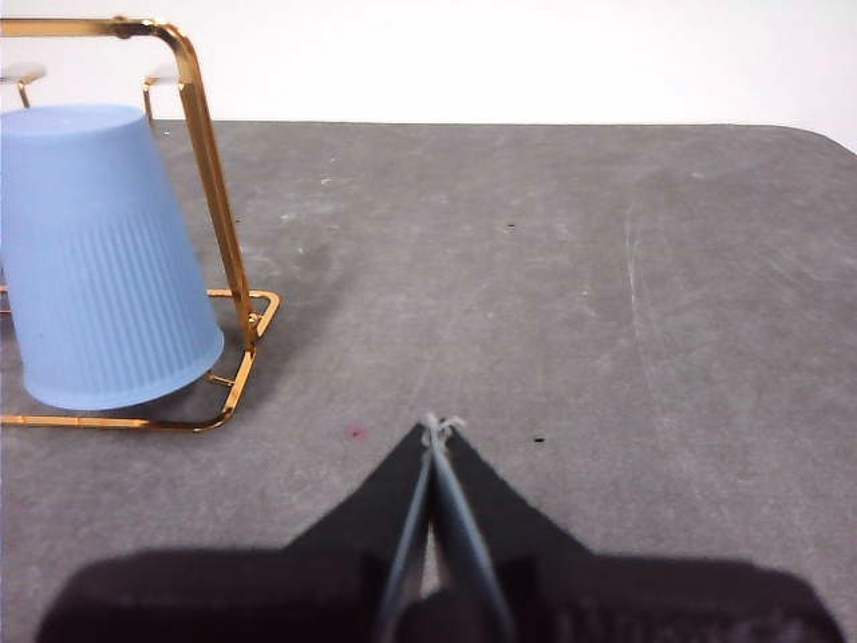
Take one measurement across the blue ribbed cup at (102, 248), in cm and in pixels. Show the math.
Physical span ≈ 12.1 cm
Edge pixels: (77, 105), (131, 403)
Span in pixels = √((131 - 77)² + (403 - 105)²) = 303 px
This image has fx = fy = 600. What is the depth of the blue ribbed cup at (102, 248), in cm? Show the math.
Distance = focal length × physical span / span in pixels = 600 × 12.1 / 303 = 24.0 cm
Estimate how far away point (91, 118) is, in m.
0.23
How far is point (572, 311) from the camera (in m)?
0.38
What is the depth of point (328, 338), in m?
0.36
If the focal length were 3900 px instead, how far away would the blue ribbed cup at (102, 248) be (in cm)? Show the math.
Distance = focal length × physical span / span in pixels = 3900 × 12.1 / 303 = 155.7 cm
